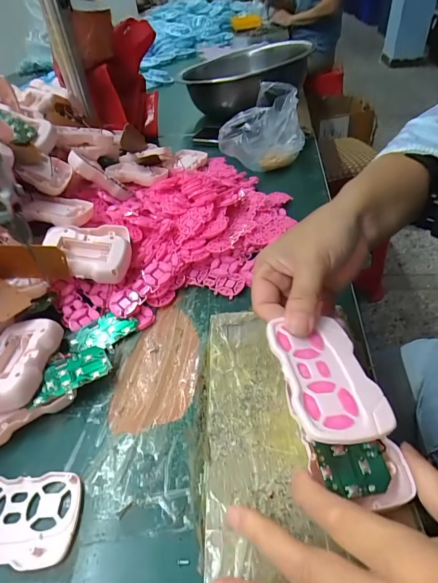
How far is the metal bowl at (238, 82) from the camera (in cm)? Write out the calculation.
Endpoints: (192, 101), (312, 49)
True span ≈ 28.4 cm
Apparent span = √((312 − 192)² + (101 − 49)²) = 131 px
Focal length ≈ 350 px
Distance = focal length × true span / apparent span = 350 × 28.4 / 131 = 75.9 cm
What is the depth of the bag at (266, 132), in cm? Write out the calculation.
Endpoints: (262, 82), (262, 172)
True span ≈ 15.3 cm
Apparent span = 172 − 82 = 90 px
Distance = focal length × true span / apparent span = 350 × 15.3 / 90 = 59.5 cm
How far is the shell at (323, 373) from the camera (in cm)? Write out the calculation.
Endpoints: (281, 319), (334, 444)
True span ≈ 8.2 cm
Apparent span = √((334 − 281)² + (444 − 319)²) = 136 px
Distance = focal length × true span / apparent span = 350 × 8.2 / 136 = 21.1 cm
